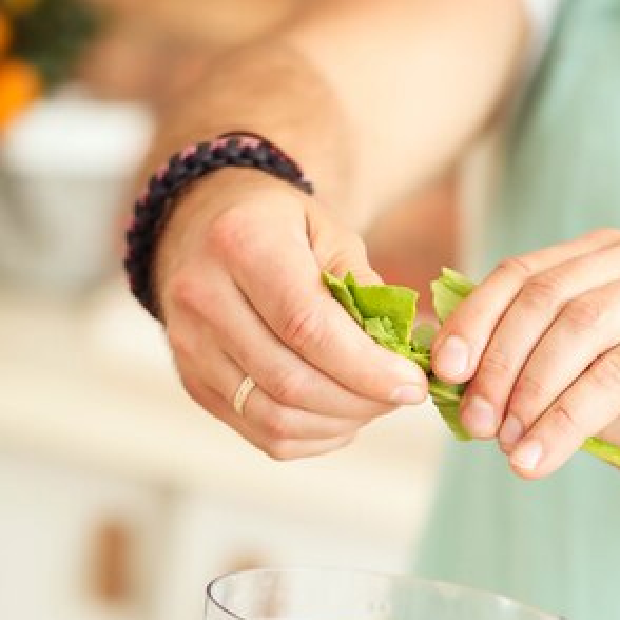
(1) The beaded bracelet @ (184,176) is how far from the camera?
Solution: The z-distance from the camera to the beaded bracelet @ (184,176) is 4.1 feet.
